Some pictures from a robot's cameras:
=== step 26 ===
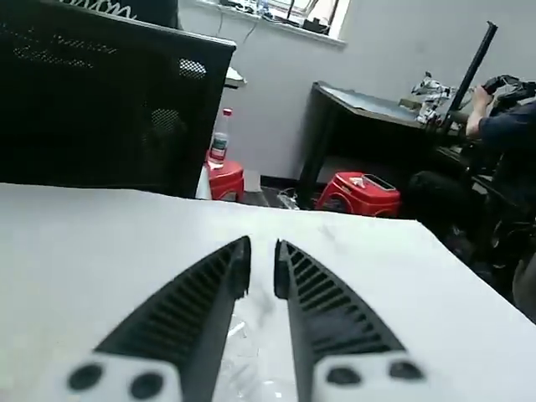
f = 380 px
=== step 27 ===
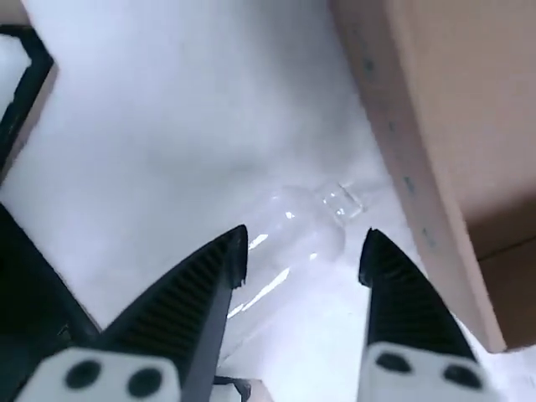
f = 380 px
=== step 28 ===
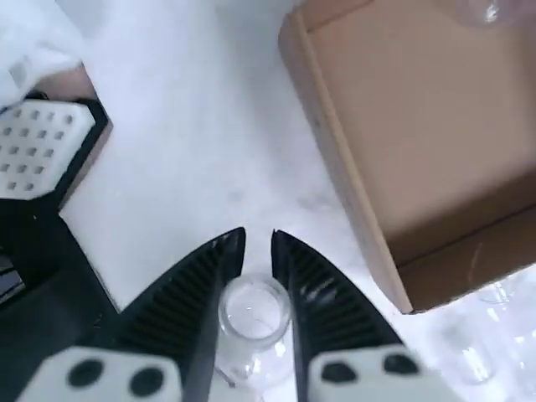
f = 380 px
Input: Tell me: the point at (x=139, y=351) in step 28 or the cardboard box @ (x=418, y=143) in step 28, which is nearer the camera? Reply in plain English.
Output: The nearer to the camera, of the point at (x=139, y=351) in step 28 and the cardboard box @ (x=418, y=143) in step 28, is the point at (x=139, y=351) in step 28.
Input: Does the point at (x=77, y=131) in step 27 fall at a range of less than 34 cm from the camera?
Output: yes
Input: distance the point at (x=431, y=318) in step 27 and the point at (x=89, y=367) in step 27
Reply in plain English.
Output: distance from the point at (x=431, y=318) in step 27 to the point at (x=89, y=367) in step 27 is roughly 7.4 cm
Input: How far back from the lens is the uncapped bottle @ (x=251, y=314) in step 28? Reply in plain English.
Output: Seen from the camera, the uncapped bottle @ (x=251, y=314) in step 28 lies at a depth of 23.3 cm.
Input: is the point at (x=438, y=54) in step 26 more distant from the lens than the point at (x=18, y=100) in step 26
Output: yes
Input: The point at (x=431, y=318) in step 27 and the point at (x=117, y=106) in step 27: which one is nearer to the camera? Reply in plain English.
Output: Between the point at (x=431, y=318) in step 27 and the point at (x=117, y=106) in step 27, the one that comes first in depth is the point at (x=431, y=318) in step 27.
